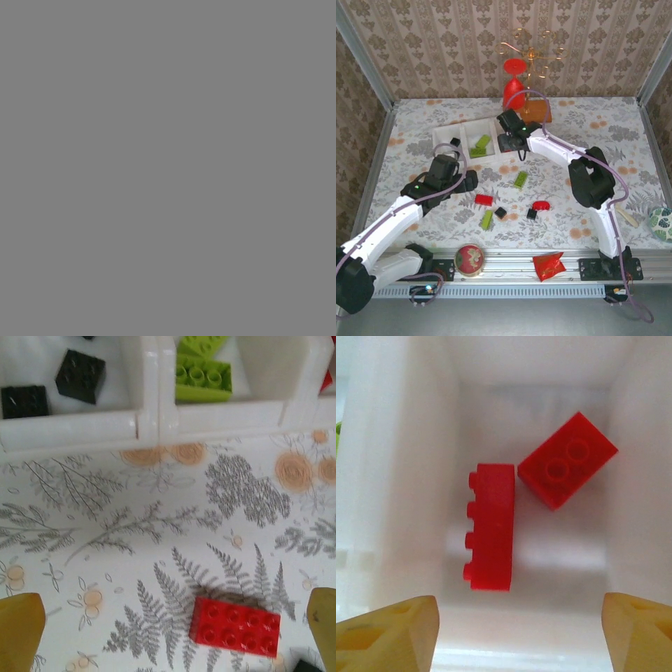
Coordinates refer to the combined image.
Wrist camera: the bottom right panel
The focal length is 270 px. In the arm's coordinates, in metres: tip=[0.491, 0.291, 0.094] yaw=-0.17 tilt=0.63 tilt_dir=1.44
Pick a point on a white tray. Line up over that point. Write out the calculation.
White tray: pixel (396, 476)
Going straight down, the gripper lands at: (522, 586)
Offset right in the image: about -0.044 m
Offset up in the image: about 0.046 m
Image right, in the arm's axes = (cos(yaw), sin(yaw)) = (cos(-0.17), sin(-0.17)) = (0.986, -0.169)
Image up, in the arm's axes = (-sin(yaw), cos(yaw)) = (0.169, 0.986)
Move = offset right * image right + offset up * image up = -0.044 * (0.986, -0.169) + 0.046 * (0.169, 0.986) = (-0.036, 0.053) m
New position = tip + move = (0.491, 0.291) + (-0.036, 0.053) = (0.455, 0.344) m
Distance to move = sqrt((-0.036)^2 + 0.053^2) = 0.064 m
Already lined up (within 0.02 m)? 0.064 >= 0.02, so no
